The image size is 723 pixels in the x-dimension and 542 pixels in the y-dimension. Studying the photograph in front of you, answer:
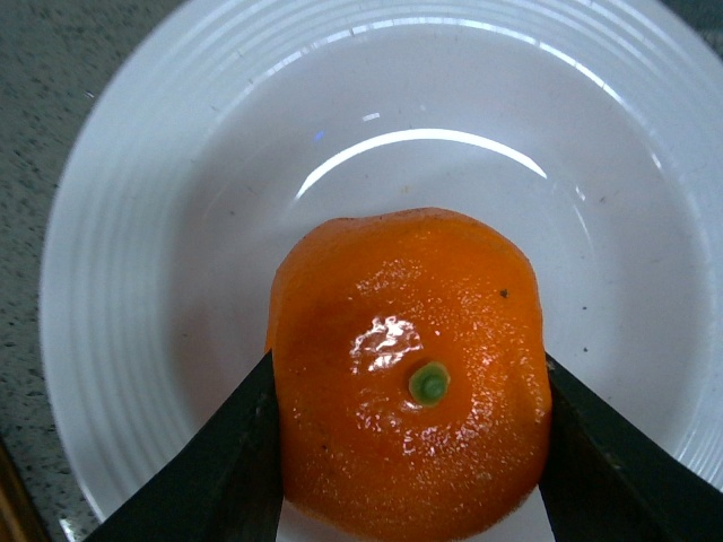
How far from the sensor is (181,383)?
0.12 metres

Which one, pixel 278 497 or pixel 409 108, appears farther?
pixel 409 108

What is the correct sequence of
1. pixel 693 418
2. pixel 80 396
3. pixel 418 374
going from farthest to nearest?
pixel 693 418 → pixel 80 396 → pixel 418 374

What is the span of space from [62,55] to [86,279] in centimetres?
10.1

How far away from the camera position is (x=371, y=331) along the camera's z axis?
0.08 metres

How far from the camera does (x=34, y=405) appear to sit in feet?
0.48

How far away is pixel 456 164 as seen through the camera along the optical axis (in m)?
0.16

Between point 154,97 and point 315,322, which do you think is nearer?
point 315,322

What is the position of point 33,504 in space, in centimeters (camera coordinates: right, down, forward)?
(-10.4, 7.2, 14.2)

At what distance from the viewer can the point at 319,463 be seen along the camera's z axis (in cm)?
7.8

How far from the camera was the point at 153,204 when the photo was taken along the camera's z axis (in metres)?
0.12

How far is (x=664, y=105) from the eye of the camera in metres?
0.14

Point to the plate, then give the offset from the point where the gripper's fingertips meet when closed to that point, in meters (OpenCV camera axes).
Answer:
(148, 226), offset (-0.069, -0.033, 0.021)

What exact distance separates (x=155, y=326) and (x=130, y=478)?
0.04m

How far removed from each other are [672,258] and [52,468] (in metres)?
0.22

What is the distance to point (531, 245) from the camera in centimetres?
16.0

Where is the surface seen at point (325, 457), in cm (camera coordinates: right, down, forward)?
(-0.6, 3.1, 7.8)

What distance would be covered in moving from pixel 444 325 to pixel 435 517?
3.3cm
